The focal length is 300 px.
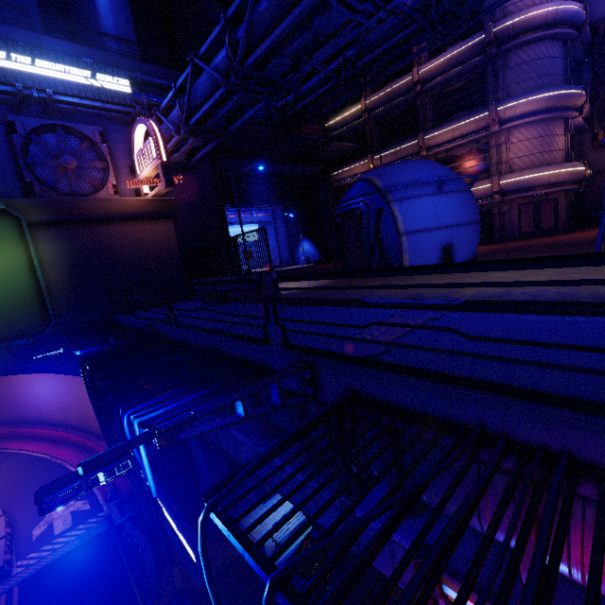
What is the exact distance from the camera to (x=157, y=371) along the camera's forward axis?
6207 mm

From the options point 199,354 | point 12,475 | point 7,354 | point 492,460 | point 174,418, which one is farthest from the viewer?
point 12,475

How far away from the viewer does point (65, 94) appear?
15195 mm

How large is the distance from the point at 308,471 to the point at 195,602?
13.6 metres

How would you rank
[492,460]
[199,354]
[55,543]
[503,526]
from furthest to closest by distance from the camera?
1. [55,543]
2. [199,354]
3. [503,526]
4. [492,460]

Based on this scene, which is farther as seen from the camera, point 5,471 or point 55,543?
point 5,471

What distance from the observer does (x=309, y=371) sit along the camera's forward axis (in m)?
4.50

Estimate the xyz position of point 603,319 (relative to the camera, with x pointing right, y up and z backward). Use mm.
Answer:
(4677, -272, -4699)

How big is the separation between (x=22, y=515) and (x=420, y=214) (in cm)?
3166

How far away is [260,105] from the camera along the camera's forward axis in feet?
45.6

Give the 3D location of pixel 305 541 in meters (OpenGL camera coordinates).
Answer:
(0.15, -11.13, -14.10)

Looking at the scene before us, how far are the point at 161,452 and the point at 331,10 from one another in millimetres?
21187

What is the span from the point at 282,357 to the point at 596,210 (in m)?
31.8

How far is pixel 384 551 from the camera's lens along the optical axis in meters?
4.66

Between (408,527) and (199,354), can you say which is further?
(199,354)

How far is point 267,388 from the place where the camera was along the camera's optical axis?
6.57 meters

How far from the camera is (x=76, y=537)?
18.3m

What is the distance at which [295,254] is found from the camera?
125ft

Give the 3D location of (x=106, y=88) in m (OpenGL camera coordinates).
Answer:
(-10.27, 11.21, -15.84)

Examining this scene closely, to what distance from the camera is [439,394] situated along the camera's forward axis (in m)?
3.19

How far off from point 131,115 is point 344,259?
1491 cm

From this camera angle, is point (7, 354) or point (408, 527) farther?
point (7, 354)

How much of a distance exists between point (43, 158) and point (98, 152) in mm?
2651
